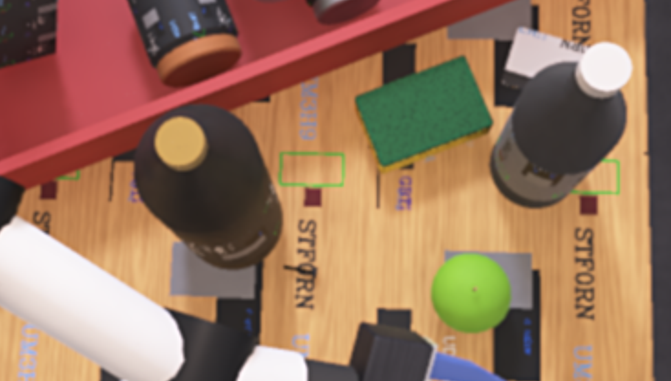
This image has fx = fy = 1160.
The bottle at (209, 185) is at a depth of 0.74 m.
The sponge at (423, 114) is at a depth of 0.99 m.
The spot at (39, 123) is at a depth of 1.03 m.
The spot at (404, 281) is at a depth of 1.00 m.
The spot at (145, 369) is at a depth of 0.73 m.
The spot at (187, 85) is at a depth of 1.02 m.
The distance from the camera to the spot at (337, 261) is 1.01 m.
